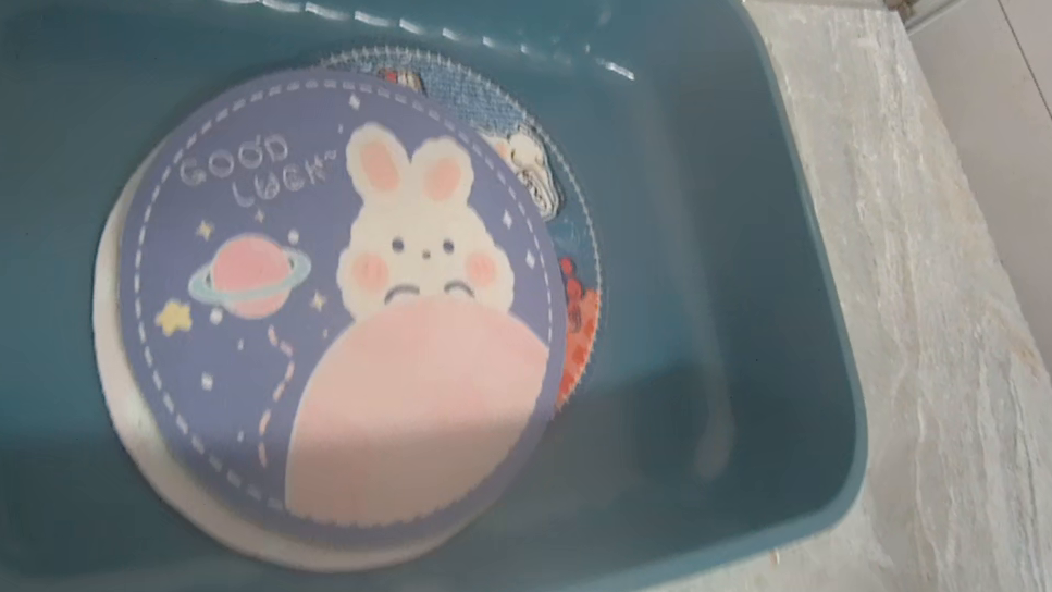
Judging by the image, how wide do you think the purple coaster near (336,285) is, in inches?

Probably around 6.7 in.

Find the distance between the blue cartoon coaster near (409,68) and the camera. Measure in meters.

0.322 m.

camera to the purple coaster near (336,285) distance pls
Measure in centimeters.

Around 26.9 cm.

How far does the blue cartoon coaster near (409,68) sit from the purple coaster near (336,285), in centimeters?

Around 10.3 cm.

